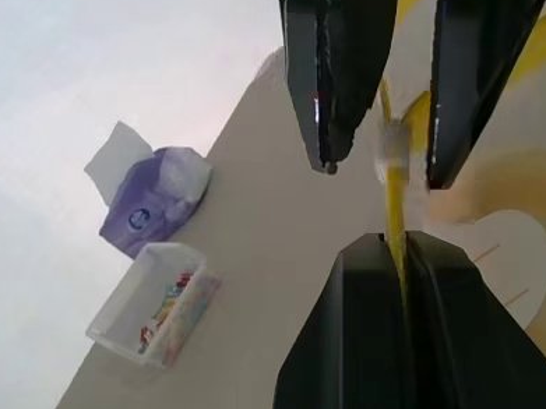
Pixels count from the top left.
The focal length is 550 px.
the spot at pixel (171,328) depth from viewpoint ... 23.0 in.
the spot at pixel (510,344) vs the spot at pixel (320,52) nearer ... The spot at pixel (510,344).
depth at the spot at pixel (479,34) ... 3.2 in.
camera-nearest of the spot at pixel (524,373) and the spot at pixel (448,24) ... The spot at pixel (524,373).
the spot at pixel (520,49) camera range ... 3.5 in.
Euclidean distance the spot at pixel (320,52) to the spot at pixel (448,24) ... 0.8 in.
